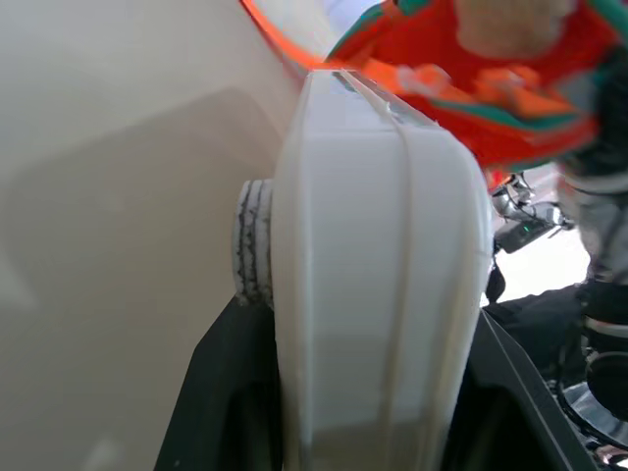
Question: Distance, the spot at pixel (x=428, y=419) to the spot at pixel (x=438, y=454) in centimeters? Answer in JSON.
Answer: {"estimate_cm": 0.9}

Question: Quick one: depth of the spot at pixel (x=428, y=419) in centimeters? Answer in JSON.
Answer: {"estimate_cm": 5.7}

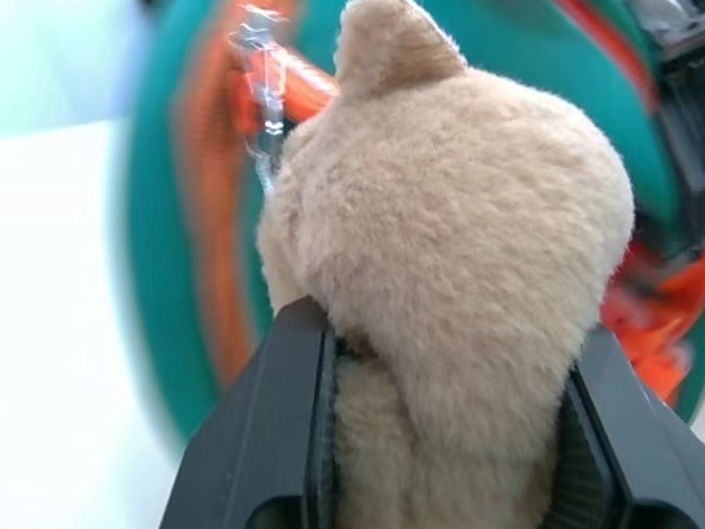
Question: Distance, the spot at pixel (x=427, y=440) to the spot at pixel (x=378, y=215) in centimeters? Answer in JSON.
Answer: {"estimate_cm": 2.7}

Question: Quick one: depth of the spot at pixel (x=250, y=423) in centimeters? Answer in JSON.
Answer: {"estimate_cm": 6.6}

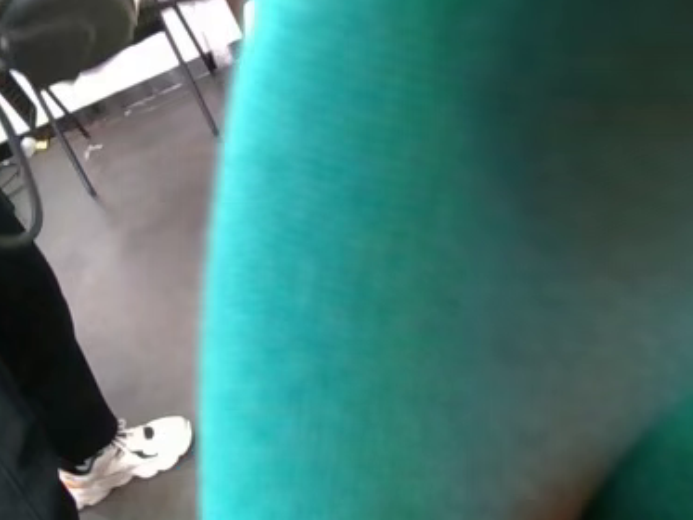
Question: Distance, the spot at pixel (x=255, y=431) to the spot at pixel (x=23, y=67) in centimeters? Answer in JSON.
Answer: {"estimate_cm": 29.3}

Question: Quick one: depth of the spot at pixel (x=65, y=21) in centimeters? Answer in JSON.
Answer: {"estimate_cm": 29.4}

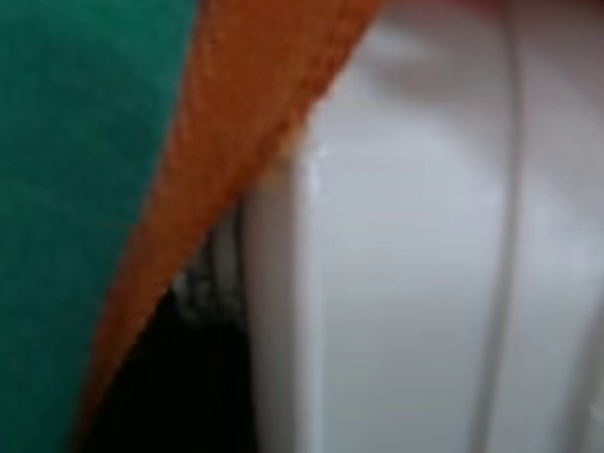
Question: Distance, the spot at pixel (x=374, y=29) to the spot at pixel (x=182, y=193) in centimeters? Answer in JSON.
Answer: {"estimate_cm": 2.0}

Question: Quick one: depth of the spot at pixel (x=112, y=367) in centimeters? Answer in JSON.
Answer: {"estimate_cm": 6.0}

